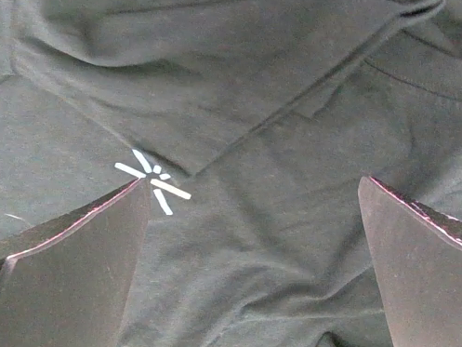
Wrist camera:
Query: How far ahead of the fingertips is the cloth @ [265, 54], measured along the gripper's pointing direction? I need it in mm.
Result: Approximately 79 mm.
